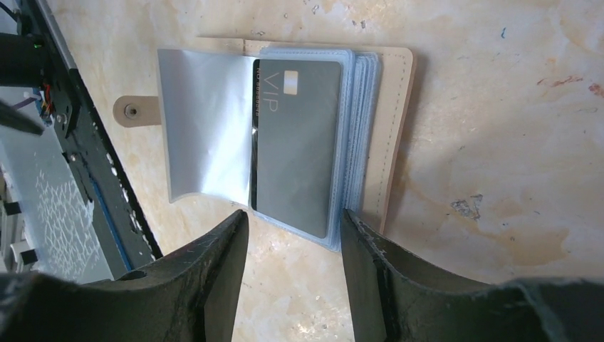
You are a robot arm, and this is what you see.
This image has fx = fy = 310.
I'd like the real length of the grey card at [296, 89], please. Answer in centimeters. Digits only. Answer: 8.4
